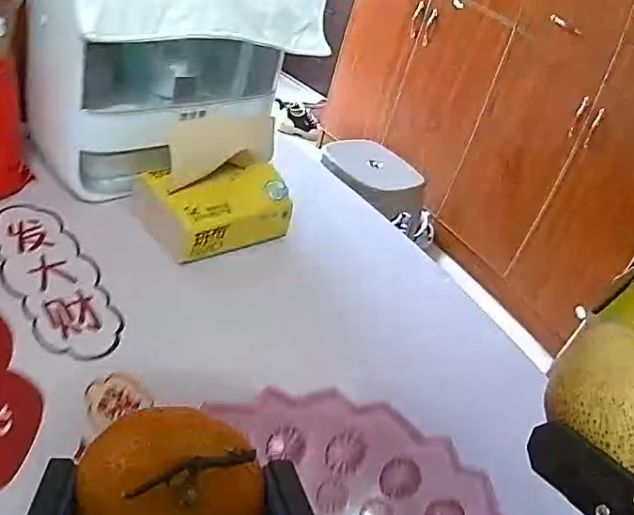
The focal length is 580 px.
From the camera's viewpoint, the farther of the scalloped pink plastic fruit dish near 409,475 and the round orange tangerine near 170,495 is the scalloped pink plastic fruit dish.
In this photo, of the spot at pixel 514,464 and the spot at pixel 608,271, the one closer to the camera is the spot at pixel 514,464.
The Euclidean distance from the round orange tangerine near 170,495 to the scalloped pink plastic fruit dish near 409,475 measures 320 mm.
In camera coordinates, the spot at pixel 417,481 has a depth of 374 mm.
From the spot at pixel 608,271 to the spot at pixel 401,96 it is 988 mm.
